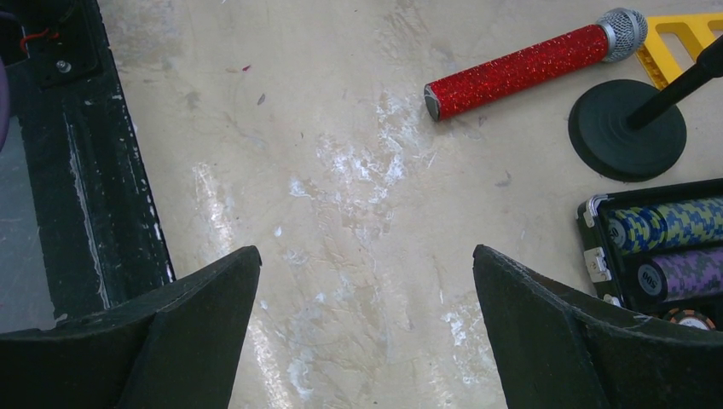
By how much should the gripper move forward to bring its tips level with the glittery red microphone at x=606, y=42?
The glittery red microphone at x=606, y=42 is 11 inches ahead.
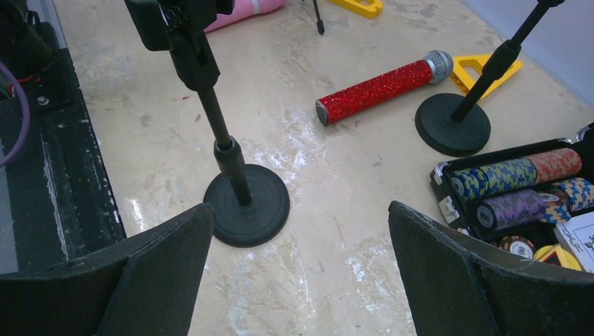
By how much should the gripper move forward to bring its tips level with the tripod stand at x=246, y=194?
The tripod stand at x=246, y=194 is 5 inches ahead.
